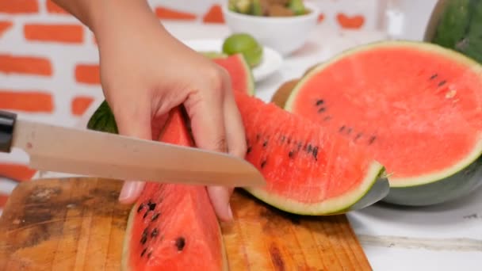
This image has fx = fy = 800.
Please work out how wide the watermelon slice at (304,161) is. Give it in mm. 89 millimeters
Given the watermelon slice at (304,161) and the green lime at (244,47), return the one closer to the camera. The watermelon slice
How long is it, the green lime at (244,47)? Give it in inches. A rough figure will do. 2 inches
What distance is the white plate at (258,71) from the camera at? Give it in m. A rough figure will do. 1.10 meters
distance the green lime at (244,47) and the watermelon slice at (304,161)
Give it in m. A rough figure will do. 0.34 meters
